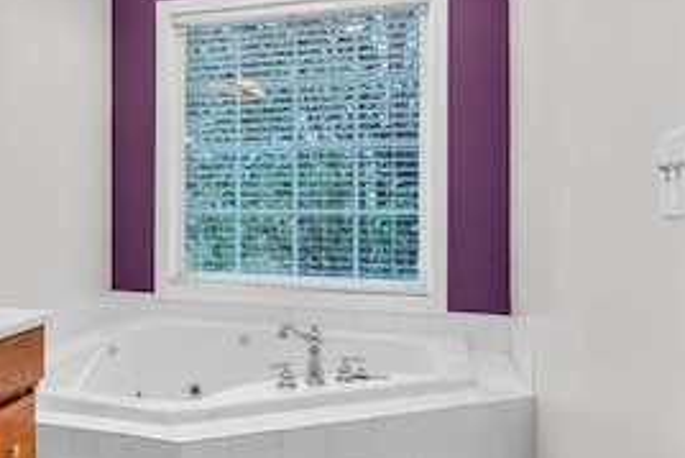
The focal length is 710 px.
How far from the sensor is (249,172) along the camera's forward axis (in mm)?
3302

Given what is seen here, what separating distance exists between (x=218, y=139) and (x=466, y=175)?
1.09 metres

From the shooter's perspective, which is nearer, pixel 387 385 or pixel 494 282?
pixel 387 385

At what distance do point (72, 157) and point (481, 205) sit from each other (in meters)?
1.71

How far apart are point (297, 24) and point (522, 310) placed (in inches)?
60.3

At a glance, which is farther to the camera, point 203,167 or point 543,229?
point 203,167

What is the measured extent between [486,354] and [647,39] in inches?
76.1

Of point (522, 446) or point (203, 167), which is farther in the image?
point (203, 167)

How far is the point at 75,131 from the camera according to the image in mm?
2889

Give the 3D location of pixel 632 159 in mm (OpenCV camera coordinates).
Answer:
(486, -125, 1426)

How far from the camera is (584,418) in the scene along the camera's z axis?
6.01 feet

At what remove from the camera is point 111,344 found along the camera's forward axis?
2761 millimetres

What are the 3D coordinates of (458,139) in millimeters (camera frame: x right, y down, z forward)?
(443, -374, 3151)

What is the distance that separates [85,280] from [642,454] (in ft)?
7.51

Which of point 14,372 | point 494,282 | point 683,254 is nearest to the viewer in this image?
point 683,254

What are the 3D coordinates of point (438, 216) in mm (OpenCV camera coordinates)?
(363, -58, 3171)

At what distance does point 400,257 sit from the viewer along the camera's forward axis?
3257mm

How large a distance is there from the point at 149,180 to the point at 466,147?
4.54ft

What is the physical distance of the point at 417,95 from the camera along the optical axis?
127 inches

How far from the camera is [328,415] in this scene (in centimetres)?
215

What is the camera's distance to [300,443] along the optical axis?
6.71 feet

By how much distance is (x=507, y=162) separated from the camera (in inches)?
123

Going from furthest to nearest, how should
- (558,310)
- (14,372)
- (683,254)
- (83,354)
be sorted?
(83,354) > (558,310) > (14,372) > (683,254)
